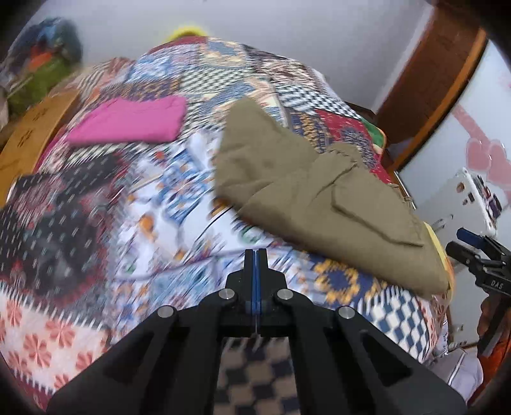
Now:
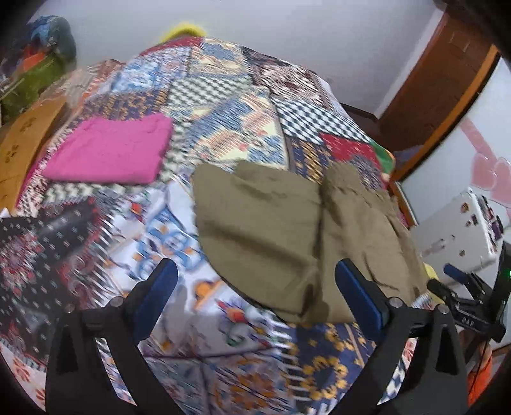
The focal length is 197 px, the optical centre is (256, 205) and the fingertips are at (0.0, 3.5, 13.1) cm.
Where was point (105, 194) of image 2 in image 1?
[129, 149]
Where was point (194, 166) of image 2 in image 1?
[209, 126]
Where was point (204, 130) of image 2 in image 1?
[215, 103]
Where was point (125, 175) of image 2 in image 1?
[147, 135]
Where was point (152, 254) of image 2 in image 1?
[173, 186]
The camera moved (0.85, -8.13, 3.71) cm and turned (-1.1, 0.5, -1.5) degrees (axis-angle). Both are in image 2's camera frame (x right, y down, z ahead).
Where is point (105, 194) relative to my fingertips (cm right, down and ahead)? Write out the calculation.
Match in image 1: (129, 149)
Lens distortion: too large to triangulate
Depth by eye ~ 20.8 cm
Right of the camera ~ -20.4 cm
Down from the camera ~ -1.5 cm
Offset = (right, down, depth) - fingertips = (-20.4, -1.5, 20.8) - (0.0, 3.5, 13.1) = (-20.4, -5.0, 7.7) cm
Between the fingers? no
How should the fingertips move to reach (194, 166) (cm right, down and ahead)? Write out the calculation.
Match in image 1: (209, 126)
Lens distortion: too large to triangulate
Depth by eye ~ 23.6 cm
Right of the camera ~ -7.8 cm
Down from the camera ~ -4.9 cm
Offset = (right, down, depth) - fingertips = (-7.8, -4.9, 23.6) - (0.0, 3.5, 13.1) = (-7.8, -8.4, 10.5) cm
Between the fingers? no
